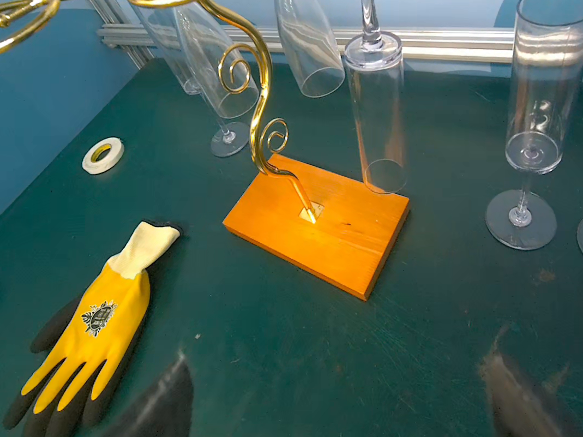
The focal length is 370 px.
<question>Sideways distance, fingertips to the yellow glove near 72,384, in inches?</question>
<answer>11.0 inches to the left.</answer>
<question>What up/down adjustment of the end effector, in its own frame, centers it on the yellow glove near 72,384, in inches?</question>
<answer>11.0 inches down.</answer>
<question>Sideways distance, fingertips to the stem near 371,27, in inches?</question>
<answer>1.1 inches to the right.</answer>
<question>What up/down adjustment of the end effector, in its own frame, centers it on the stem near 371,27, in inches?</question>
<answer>2.2 inches up.</answer>
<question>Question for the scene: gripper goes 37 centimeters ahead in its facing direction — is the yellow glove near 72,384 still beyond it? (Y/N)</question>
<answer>N.</answer>
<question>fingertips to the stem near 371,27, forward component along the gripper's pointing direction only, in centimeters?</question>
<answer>22.2 centimeters.</answer>
